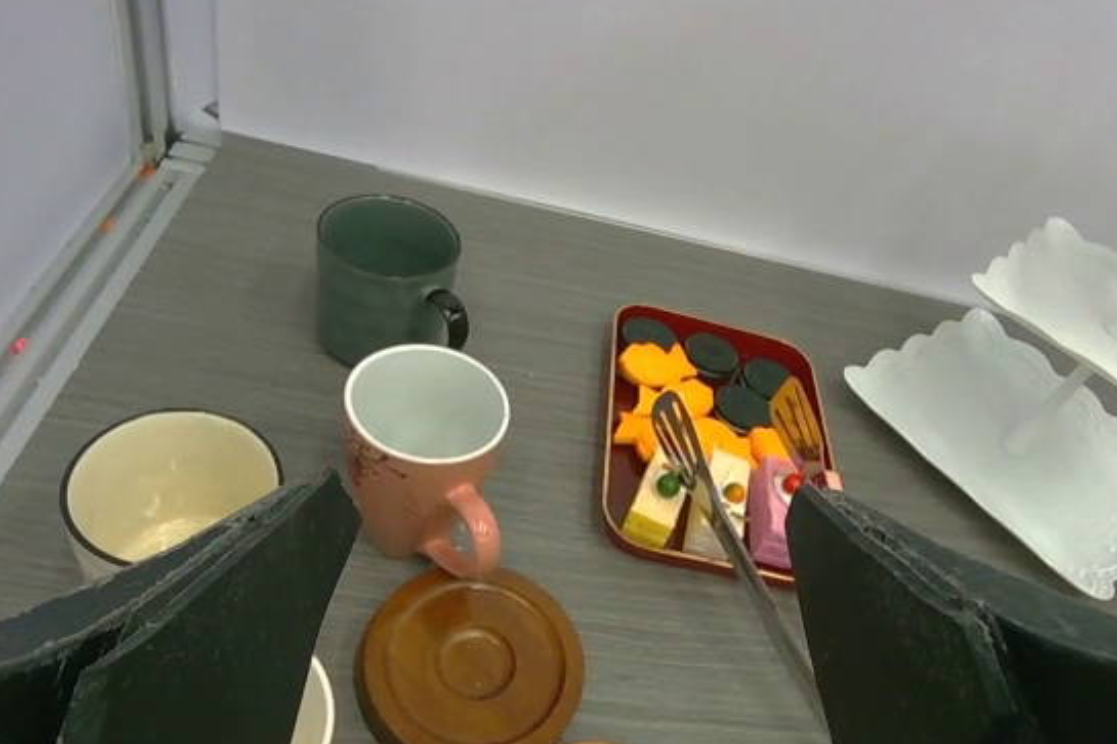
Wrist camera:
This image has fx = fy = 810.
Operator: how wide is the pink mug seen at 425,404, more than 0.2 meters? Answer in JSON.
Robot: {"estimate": false}
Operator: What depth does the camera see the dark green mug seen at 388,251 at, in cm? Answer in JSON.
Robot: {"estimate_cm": 54.9}
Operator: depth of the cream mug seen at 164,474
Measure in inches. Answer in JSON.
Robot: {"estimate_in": 15.0}
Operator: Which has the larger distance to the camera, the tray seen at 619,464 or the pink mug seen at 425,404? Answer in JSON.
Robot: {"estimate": "tray"}
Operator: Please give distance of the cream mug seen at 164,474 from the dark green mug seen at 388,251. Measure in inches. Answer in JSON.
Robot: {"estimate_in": 9.0}
